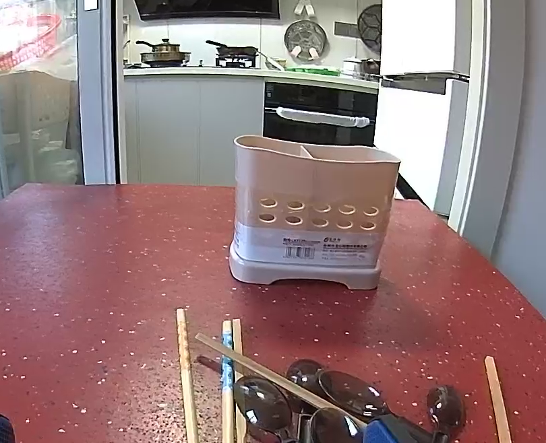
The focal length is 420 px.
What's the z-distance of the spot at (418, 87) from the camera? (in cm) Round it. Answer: 97 centimetres.
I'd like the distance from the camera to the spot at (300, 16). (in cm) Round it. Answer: 235 centimetres.
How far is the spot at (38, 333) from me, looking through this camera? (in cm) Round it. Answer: 29 centimetres.
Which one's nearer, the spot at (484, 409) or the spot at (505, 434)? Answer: The spot at (505, 434).
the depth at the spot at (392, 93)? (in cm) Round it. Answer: 129 centimetres.
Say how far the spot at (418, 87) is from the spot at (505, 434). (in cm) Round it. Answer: 91 centimetres.
